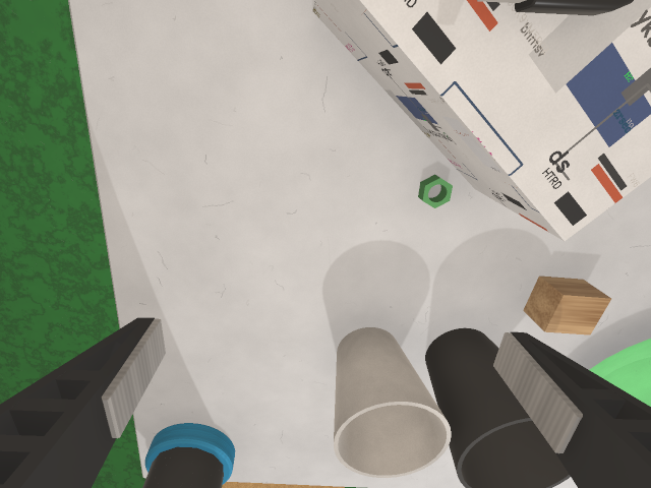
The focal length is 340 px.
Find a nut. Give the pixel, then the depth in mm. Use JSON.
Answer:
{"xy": [440, 196], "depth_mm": 247}

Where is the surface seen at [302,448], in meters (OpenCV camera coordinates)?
(-0.026, 0.224, 0.366)

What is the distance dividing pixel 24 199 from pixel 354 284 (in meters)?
1.24

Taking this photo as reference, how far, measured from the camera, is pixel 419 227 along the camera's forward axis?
0.26 metres

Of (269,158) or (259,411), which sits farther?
(259,411)

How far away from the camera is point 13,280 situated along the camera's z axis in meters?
1.12

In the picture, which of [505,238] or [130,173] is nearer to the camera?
[130,173]

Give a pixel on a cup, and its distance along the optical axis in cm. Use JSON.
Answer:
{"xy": [387, 428], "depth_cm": 27.8}

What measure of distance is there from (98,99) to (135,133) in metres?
0.03

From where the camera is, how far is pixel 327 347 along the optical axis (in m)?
0.31

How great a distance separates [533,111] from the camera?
0.14m

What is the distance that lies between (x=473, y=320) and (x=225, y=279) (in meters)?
0.22

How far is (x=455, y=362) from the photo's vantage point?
0.905 ft

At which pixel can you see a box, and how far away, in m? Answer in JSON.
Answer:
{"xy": [549, 92], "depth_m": 0.139}

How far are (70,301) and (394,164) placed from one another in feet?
4.57

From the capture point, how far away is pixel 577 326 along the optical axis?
280 millimetres

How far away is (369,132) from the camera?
0.749ft

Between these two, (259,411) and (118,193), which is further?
(259,411)

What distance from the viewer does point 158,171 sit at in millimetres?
226

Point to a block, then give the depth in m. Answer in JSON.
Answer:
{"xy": [566, 305], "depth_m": 0.270}

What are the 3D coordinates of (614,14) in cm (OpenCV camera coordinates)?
(10.4, -8.3, 13.0)
